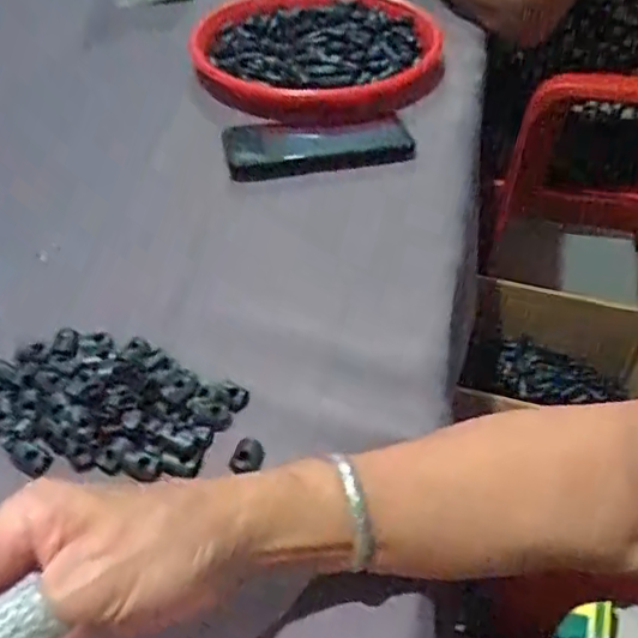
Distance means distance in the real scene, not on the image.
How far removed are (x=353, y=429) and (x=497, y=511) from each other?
4.38 inches

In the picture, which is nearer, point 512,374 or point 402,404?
point 402,404

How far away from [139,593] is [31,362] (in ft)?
0.764

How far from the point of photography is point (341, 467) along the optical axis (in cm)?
31.9

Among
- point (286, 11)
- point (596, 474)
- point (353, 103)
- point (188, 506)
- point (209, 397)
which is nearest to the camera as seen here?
point (188, 506)

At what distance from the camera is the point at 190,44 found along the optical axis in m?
0.680

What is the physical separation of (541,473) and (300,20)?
56.7cm

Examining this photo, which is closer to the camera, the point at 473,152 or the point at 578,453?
the point at 578,453

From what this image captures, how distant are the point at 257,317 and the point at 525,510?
230mm

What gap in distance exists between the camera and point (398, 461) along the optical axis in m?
0.332

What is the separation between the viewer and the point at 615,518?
0.326 m

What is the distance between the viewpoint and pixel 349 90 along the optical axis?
645 millimetres

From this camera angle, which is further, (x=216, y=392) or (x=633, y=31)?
(x=633, y=31)

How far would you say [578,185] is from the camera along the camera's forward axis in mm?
946

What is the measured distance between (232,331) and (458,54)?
0.412 m

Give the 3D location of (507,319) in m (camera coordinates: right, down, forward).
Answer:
(0.272, 0.001, 0.996)

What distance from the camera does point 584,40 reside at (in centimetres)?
85.4

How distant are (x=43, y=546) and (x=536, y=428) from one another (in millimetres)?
226

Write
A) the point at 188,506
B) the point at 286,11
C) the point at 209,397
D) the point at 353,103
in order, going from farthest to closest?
the point at 286,11
the point at 353,103
the point at 209,397
the point at 188,506

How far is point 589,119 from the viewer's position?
0.840 m

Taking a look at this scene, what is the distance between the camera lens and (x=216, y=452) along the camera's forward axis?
16.56 inches

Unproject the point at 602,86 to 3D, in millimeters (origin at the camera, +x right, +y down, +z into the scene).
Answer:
(314, -257, 762)

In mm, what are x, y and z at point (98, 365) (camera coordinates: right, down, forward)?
(-138, 29, 437)
